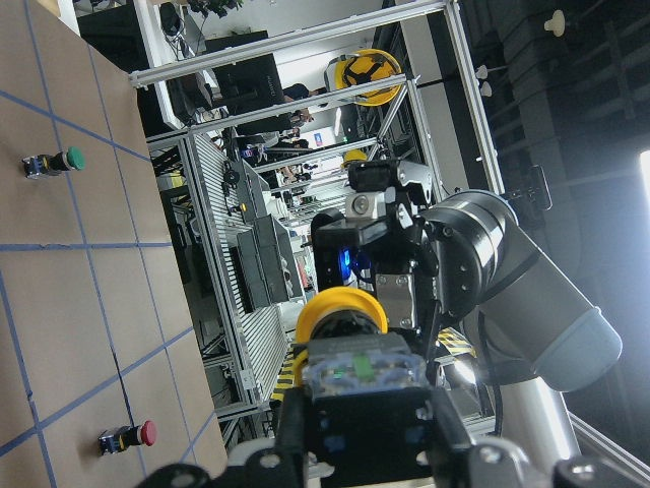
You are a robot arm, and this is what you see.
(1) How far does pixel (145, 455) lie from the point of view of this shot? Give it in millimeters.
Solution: 874 millimeters
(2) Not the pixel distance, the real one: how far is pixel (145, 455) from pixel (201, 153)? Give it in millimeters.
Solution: 1333 millimeters
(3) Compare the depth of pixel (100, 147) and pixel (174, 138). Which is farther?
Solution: Pixel (174, 138)
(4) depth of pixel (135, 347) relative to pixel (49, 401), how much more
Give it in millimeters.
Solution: 302 millimeters
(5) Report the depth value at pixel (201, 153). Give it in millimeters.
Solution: 1944 millimeters
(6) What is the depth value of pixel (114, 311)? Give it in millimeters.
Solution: 889 millimeters
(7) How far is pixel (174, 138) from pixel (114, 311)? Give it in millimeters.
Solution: 1121 millimeters
